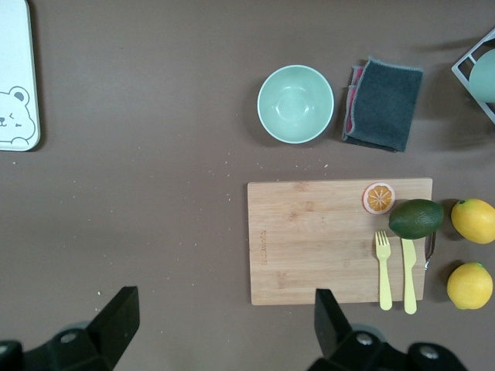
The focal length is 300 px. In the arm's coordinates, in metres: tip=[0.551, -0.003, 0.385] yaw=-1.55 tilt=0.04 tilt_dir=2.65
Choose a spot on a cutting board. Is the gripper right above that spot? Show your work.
Cutting board: at (312, 228)
Where the gripper would land: (245, 187)
Gap right in the picture ≈ 0.119 m
Gap up in the picture ≈ -0.075 m
Picture right, in the arm's axes = (cos(yaw), sin(yaw)) = (cos(-1.55), sin(-1.55)) = (0.021, -1.000)
Picture up, in the arm's axes = (-sin(yaw), cos(yaw)) = (1.000, 0.021)
Move = gap right × picture right + gap up × picture up = 0.119 × (0.021, -1.000) + (-0.075) × (1.000, 0.021) = (-0.073, -0.121) m
Goal = tip + move = (0.551, -0.003) + (-0.073, -0.121) = (0.478, -0.124) m
Length of the move = √((-0.073)² + (-0.121)²) = 0.141 m
Lined up (within 0.02 m)? 0.141 ≥ 0.02, so no
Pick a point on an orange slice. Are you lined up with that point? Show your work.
Orange slice: at (379, 197)
Where the gripper would land: (245, 187)
Gap right in the picture ≈ 0.236 m
Gap up in the picture ≈ -0.018 m
Picture right, in the arm's axes = (cos(yaw), sin(yaw)) = (cos(-1.55), sin(-1.55)) = (0.021, -1.000)
Picture up, in the arm's axes = (-sin(yaw), cos(yaw)) = (1.000, 0.021)
Move = gap right × picture right + gap up × picture up = 0.236 × (0.021, -1.000) + (-0.018) × (1.000, 0.021) = (-0.013, -0.236) m
Goal = tip + move = (0.551, -0.003) + (-0.013, -0.236) = (0.538, -0.239) m
Length of the move = √((-0.013)² + (-0.236)²) = 0.236 m
Lined up (within 0.02 m)? 0.236 ≥ 0.02, so no
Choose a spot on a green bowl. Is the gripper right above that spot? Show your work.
Green bowl: at (296, 96)
Where the gripper would land: (245, 187)
Gap right in the picture ≈ 0.087 m
Gap up in the picture ≈ 0.156 m
Picture right, in the arm's axes = (cos(yaw), sin(yaw)) = (cos(-1.55), sin(-1.55)) = (0.021, -1.000)
Picture up, in the arm's axes = (-sin(yaw), cos(yaw)) = (1.000, 0.021)
Move = gap right × picture right + gap up × picture up = 0.087 × (0.021, -1.000) + 0.156 × (1.000, 0.021) = (0.158, -0.084) m
Goal = tip + move = (0.551, -0.003) + (0.158, -0.084) = (0.709, -0.087) m
Length of the move = √(0.158² + (-0.084)²) = 0.179 m
Lined up (within 0.02 m)? 0.179 ≥ 0.02, so no
